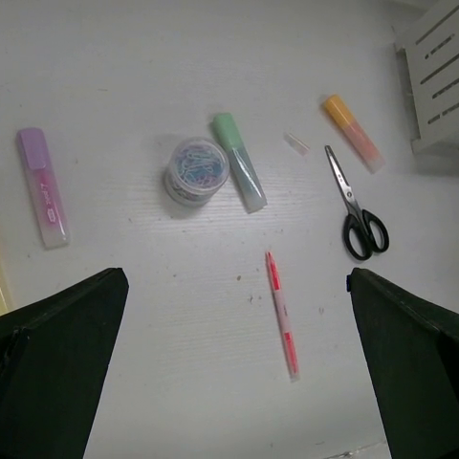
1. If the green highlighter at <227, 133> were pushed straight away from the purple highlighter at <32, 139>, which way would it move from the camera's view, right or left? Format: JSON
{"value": "right"}
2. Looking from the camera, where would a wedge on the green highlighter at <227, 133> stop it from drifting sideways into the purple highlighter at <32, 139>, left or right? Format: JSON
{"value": "left"}
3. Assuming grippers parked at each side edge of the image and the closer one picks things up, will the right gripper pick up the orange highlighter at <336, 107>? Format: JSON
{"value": "yes"}
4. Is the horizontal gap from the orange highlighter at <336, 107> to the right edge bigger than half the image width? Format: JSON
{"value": "no"}
